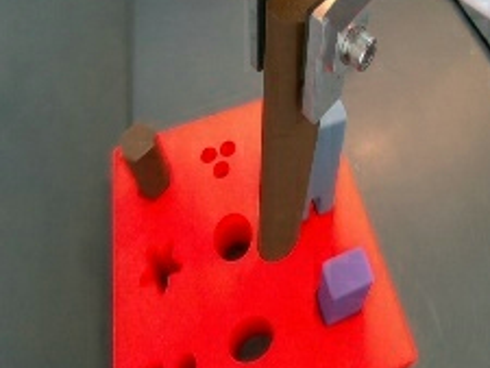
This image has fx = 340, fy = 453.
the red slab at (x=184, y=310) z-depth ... 28.3 cm
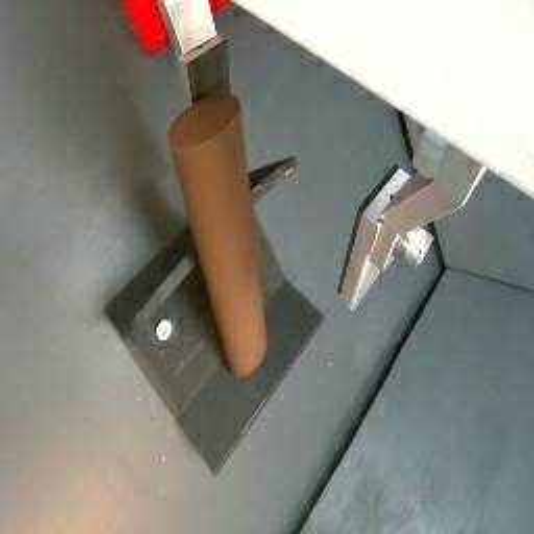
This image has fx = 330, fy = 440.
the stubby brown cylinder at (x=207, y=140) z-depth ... 12.4 cm
